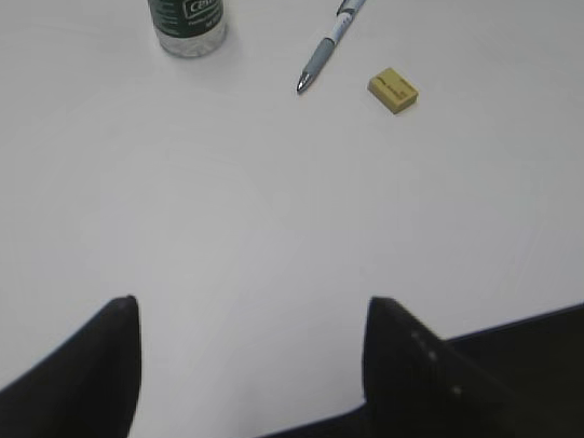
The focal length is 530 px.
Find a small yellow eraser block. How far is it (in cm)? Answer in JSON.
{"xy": [388, 85], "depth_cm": 40.3}
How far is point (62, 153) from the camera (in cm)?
39.9
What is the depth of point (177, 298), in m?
0.341
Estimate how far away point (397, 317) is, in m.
0.104
